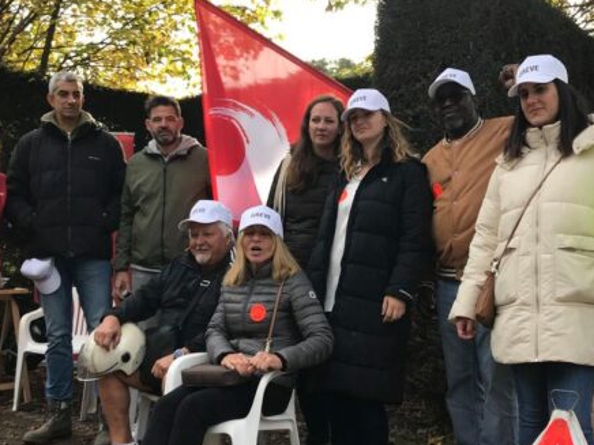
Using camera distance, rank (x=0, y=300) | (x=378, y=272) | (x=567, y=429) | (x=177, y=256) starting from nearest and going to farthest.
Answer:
(x=567, y=429) < (x=378, y=272) < (x=177, y=256) < (x=0, y=300)

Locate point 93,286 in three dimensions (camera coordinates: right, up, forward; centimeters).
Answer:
(-129, -41, 525)

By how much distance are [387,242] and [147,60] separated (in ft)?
30.1

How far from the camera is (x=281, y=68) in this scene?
18.2 ft

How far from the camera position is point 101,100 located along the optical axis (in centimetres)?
866

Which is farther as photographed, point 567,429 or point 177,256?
point 177,256

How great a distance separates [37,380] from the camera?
298 inches

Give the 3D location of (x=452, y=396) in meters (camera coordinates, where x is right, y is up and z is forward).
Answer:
(0.79, -0.89, 4.13)

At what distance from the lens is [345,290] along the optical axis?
3.93 m

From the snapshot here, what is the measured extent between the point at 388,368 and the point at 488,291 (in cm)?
75

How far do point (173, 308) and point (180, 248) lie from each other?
65 cm

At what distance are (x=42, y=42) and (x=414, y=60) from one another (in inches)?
313

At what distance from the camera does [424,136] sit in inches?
212

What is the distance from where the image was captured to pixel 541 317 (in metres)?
3.08

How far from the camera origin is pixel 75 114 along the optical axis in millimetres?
5337

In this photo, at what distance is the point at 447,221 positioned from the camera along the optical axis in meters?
3.99

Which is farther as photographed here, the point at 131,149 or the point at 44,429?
the point at 131,149

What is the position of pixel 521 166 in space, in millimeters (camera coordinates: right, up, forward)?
(913, 227, 3317)

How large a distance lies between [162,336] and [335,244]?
108 cm

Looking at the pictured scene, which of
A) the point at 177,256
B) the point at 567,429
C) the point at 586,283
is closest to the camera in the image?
the point at 567,429

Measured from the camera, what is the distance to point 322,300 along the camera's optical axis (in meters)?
4.11

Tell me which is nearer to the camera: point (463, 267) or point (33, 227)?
point (463, 267)

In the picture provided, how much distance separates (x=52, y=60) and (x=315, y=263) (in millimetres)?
9087
